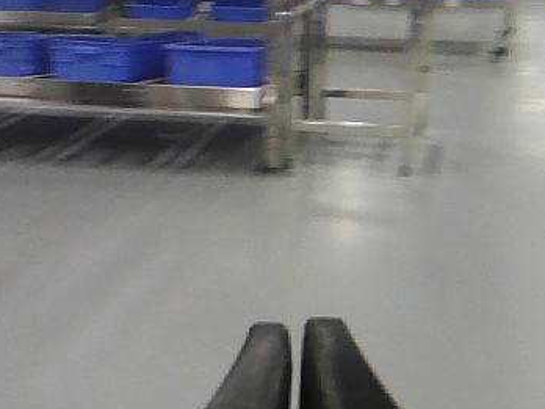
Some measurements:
Query: How far does the surface at (335,159) lie from the point of view of this shot?
Result: About 316cm
Query: Depth to the surface at (241,163), please.
Result: About 314cm
Query: Let me know the depth of the surface at (25,71).
Result: About 307cm
